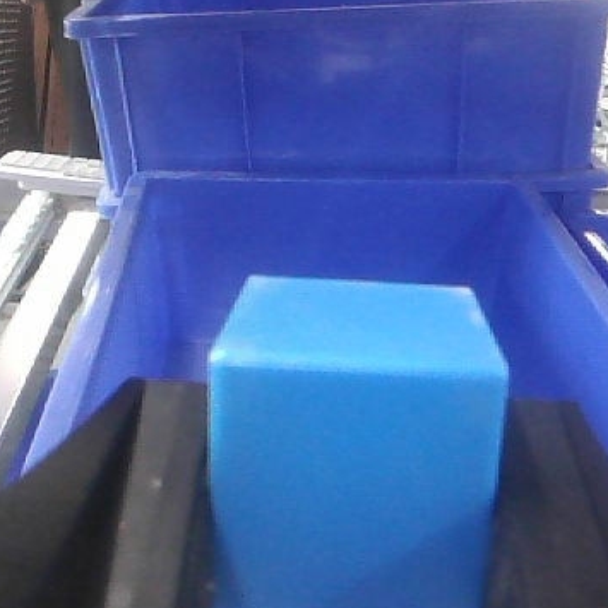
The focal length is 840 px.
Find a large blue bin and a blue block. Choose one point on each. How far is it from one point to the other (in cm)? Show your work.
Large blue bin: at (192, 237), depth ≈ 72.1 cm
Blue block: at (360, 391), depth ≈ 9.7 cm
Difference across the image ≈ 12.7 cm
Depth difference = 72.1 − 9.7 = 62.4 cm
Distance = √(difference across the image² + depth difference²) = √(12.7² + 62.4²) = 63.7 cm
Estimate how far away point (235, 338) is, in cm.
10.2
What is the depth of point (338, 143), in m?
0.724
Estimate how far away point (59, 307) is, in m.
0.799
